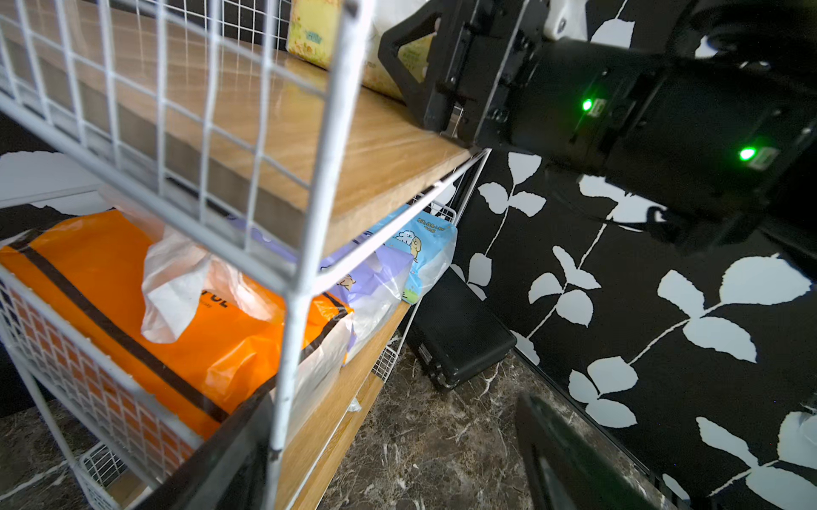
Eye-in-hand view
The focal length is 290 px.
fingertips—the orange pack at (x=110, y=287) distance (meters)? 0.137 m.
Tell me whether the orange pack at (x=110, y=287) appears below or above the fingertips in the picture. Above.
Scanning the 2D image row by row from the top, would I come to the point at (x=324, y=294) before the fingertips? Yes.
